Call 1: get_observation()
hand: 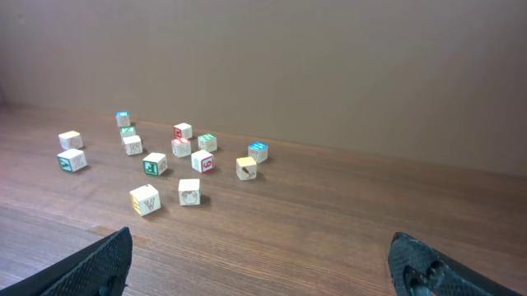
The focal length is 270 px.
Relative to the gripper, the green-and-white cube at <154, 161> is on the left.
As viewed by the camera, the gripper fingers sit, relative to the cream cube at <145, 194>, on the right.
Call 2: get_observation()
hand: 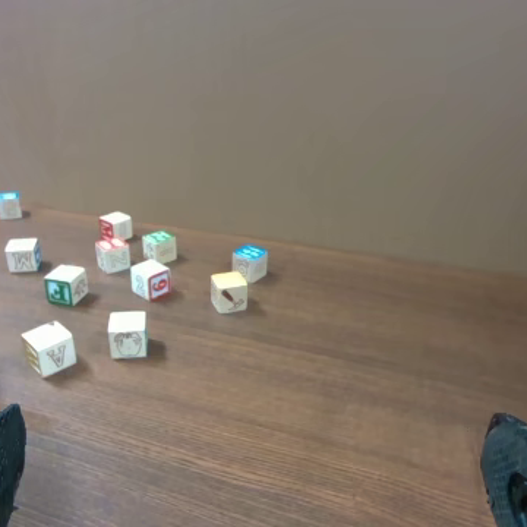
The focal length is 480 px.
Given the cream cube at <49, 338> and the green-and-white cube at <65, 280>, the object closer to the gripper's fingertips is the cream cube.
